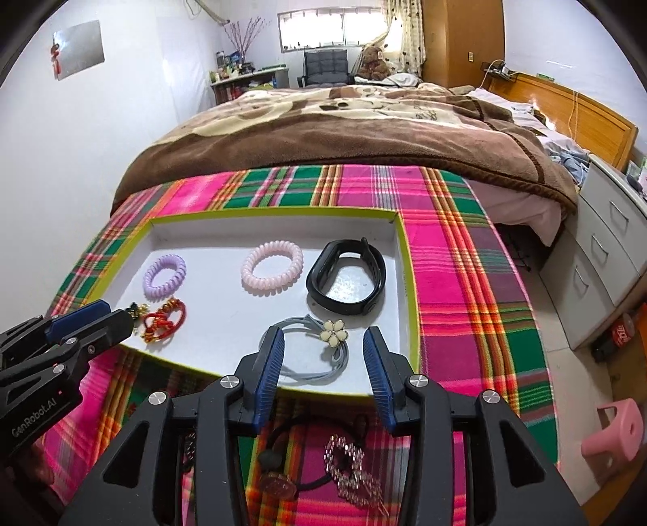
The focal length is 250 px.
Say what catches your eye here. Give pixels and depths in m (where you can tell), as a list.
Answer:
- red knotted bracelet (166,320)
- pink coil tie (272,265)
- bronze charm (279,482): 0.094 m
- cream flower (333,333): 0.149 m
- purple coil hair tie (165,276)
- black wristband (346,279): 0.195 m

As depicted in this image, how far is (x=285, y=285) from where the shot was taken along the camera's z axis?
0.196 meters

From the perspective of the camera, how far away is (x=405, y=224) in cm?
23.9

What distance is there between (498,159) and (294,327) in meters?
0.728

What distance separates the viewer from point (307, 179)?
0.318m

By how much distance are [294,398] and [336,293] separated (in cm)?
8.5

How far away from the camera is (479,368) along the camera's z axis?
0.134 meters

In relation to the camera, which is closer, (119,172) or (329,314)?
(329,314)

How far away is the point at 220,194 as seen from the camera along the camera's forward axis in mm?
318

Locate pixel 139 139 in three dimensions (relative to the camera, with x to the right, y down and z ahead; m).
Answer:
(-1.293, -0.942, 1.227)

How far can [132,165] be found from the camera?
65.8 cm

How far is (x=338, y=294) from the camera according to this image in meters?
0.187

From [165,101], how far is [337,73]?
5.440 feet

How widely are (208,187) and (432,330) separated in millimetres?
356

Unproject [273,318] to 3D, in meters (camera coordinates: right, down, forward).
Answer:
(-0.035, 0.034, 0.176)

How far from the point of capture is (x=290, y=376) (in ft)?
0.479

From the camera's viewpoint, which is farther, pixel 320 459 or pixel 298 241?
pixel 298 241

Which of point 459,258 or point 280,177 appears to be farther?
point 280,177
